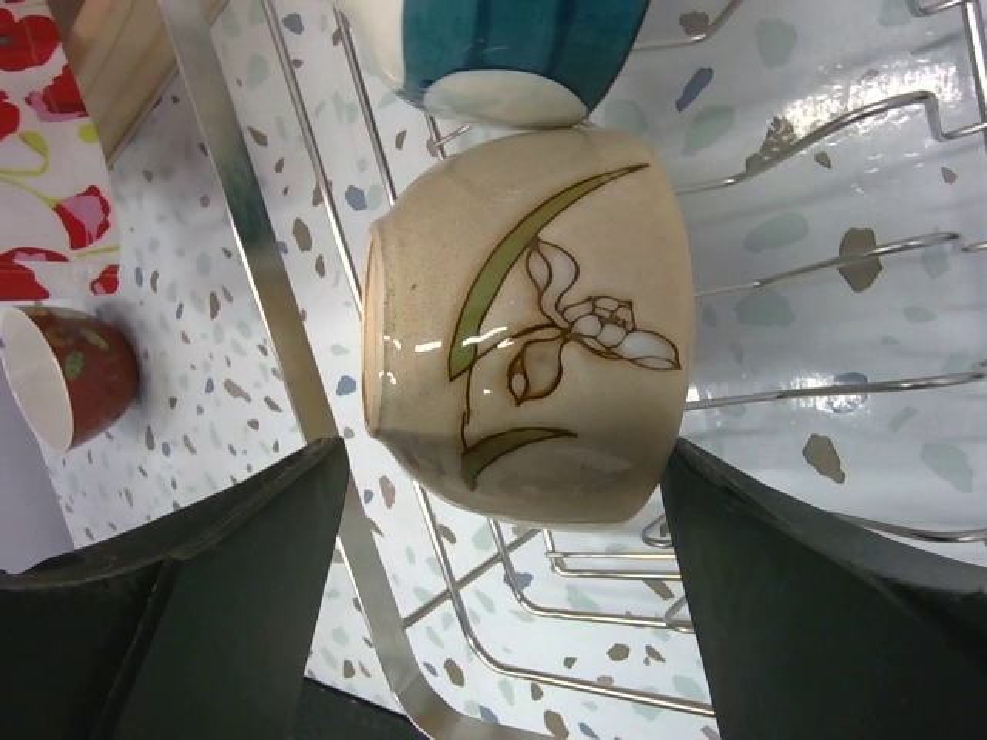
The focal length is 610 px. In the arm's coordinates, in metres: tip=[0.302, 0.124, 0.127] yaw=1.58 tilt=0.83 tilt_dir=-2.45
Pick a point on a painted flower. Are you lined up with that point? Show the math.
Painted flower: at (542, 369)
Going straight down, the gripper lands at: (499, 452)
Gap right in the image ≈ 0.020 m
Gap up in the image ≈ 0.027 m
Image right, in the arm's axes = (cos(yaw), sin(yaw)) = (cos(1.58), sin(1.58)) = (-0.009, 1.000)
Image up, in the arm's axes = (-sin(yaw), cos(yaw)) = (-1.000, -0.009)
Move = gap right * image right + gap up * image up = 0.020 * (-0.009, 1.000) + 0.027 * (-1.000, -0.009) = (-0.027, 0.020) m
Goal = tip + move = (0.302, 0.124) + (-0.027, 0.020) = (0.275, 0.144) m
Length of the move = sqrt((-0.027)^2 + 0.020^2) = 0.034 m
Lined up (within 0.02 m)? 0.034 >= 0.02, so no
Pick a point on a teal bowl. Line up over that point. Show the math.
Teal bowl: at (509, 47)
Going straight down, the gripper lands at: (499, 452)
Gap right in the image ≈ 0.000 m
Gap up in the image ≈ 0.092 m
Image right, in the arm's axes = (cos(yaw), sin(yaw)) = (cos(1.58), sin(1.58)) = (-0.009, 1.000)
Image up, in the arm's axes = (-sin(yaw), cos(yaw)) = (-1.000, -0.009)
Move = gap right * image right + gap up * image up = 0.000 * (-0.009, 1.000) + 0.092 * (-1.000, -0.009) = (-0.092, -0.001) m
Goal = tip + move = (0.302, 0.124) + (-0.092, -0.001) = (0.210, 0.123) m
Length of the move = sqrt((-0.092)^2 + (-0.001)^2) = 0.092 m
Lined up to begin with (within 0.02 m)? 0.092 >= 0.02, so no
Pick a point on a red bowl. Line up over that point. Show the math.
Red bowl: at (70, 378)
Going straight down, the gripper lands at: (499, 452)
Gap right in the image ≈ -0.406 m
Gap up in the image ≈ -0.052 m (measured in the arm's xy plane; from this camera angle, the point appears above the landing spot)
Image right, in the arm's axes = (cos(yaw), sin(yaw)) = (cos(1.58), sin(1.58)) = (-0.009, 1.000)
Image up, in the arm's axes = (-sin(yaw), cos(yaw)) = (-1.000, -0.009)
Move = gap right * image right + gap up * image up = -0.406 * (-0.009, 1.000) + (-0.052) * (-1.000, -0.009) = (0.056, -0.406) m
Goal = tip + move = (0.302, 0.124) + (0.056, -0.406) = (0.358, -0.282) m
Length of the move = sqrt(0.056^2 + (-0.406)^2) = 0.410 m
Lined up to begin with (within 0.02 m)? 0.410 >= 0.02, so no
